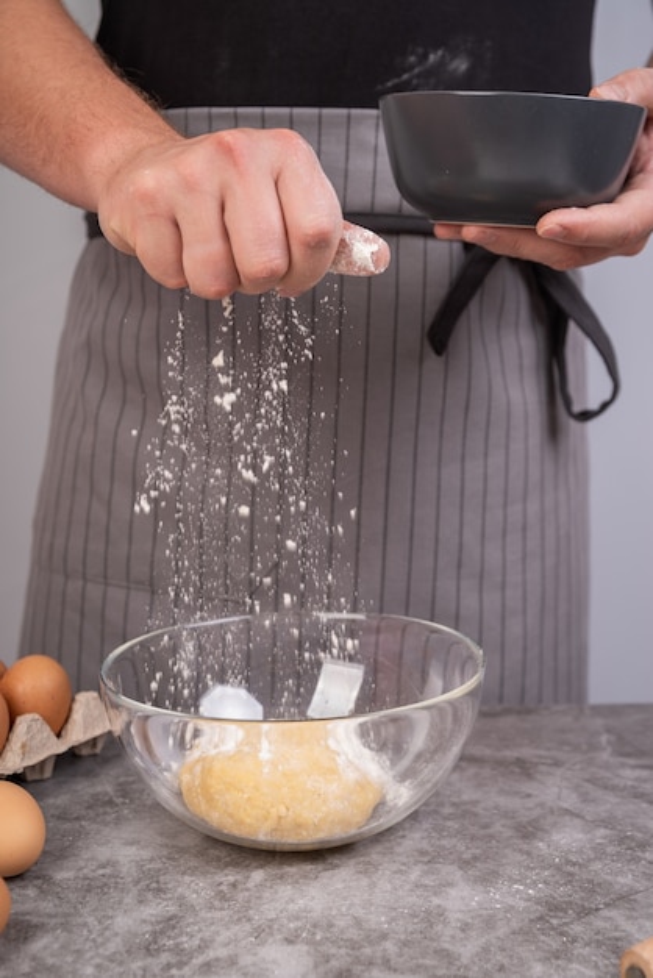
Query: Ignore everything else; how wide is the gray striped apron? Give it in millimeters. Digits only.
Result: 393
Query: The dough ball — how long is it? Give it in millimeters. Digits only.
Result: 110
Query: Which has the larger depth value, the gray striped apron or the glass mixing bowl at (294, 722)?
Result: gray striped apron
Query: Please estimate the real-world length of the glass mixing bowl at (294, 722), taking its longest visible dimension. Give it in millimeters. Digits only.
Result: 203
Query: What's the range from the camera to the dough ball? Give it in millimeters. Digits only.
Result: 1033
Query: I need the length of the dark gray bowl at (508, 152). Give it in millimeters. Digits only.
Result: 140
